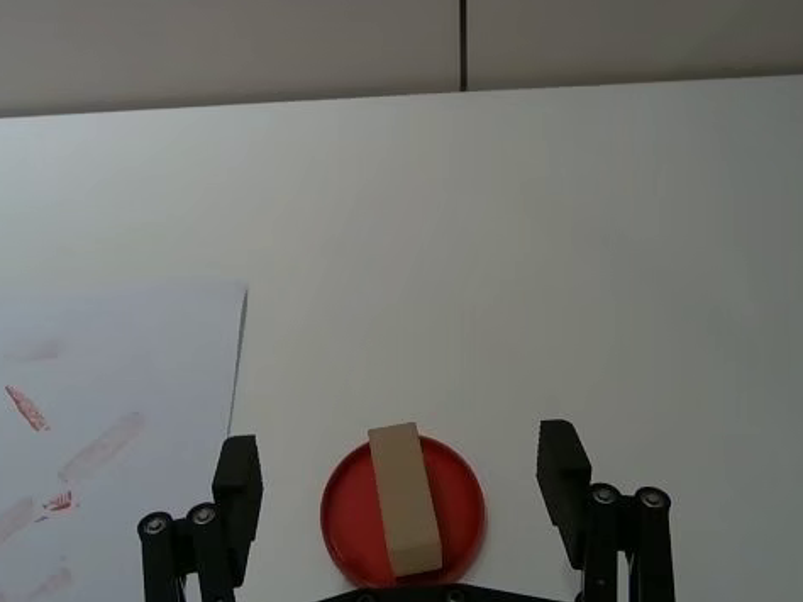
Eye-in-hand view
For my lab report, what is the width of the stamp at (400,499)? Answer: About 1.9 cm
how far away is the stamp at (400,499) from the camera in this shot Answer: About 23.6 cm
